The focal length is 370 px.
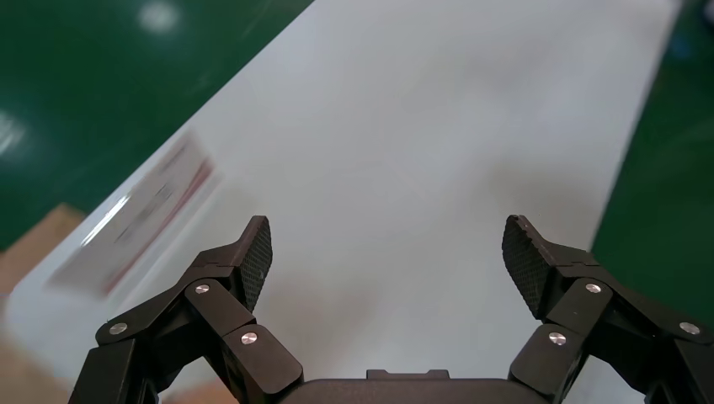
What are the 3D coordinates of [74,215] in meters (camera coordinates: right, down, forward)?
(-0.347, 0.012, 0.444)

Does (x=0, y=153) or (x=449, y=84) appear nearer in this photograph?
(x=0, y=153)

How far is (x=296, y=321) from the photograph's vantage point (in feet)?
1.461

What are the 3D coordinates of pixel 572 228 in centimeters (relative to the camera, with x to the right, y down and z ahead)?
(33.3, 3.4, 56.3)

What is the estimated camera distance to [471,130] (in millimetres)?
581

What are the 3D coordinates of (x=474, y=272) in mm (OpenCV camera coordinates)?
(162, 92, 509)

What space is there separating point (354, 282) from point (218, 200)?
204mm

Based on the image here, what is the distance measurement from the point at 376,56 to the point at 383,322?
1.341ft

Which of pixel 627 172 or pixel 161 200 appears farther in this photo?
pixel 627 172

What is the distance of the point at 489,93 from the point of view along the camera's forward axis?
610 mm

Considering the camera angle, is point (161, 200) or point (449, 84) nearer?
point (161, 200)

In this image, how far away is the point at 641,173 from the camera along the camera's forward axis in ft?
2.044

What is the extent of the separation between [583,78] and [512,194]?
29.3 cm

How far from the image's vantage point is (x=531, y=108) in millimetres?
617

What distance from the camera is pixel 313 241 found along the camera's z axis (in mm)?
478

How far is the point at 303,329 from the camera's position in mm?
444

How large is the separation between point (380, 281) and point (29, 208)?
43.8 cm

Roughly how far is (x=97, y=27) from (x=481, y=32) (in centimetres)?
61.3

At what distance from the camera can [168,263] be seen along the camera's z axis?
43.5 centimetres

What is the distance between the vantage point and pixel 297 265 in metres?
0.465

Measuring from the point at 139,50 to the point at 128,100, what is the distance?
3.29 inches
